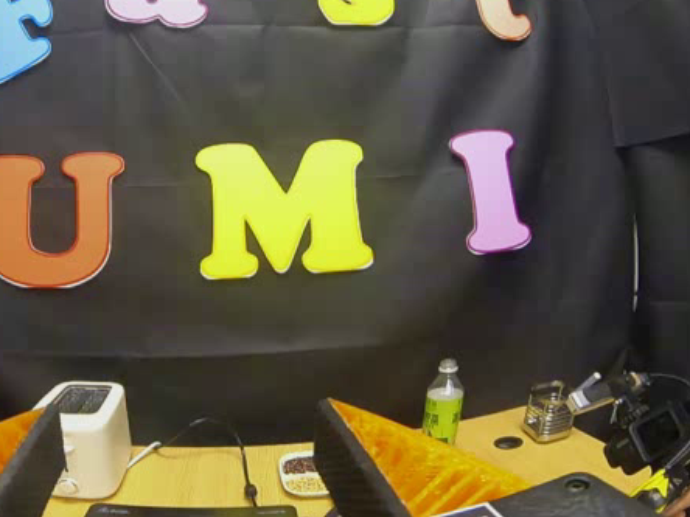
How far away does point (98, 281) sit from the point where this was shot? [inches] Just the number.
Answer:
33.4
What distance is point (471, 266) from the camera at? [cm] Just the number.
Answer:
103.8
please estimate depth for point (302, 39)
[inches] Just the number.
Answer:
37.8
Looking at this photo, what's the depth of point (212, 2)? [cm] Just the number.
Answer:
91.2
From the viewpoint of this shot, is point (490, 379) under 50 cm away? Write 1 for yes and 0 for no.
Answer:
0
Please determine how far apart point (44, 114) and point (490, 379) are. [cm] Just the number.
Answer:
113.1
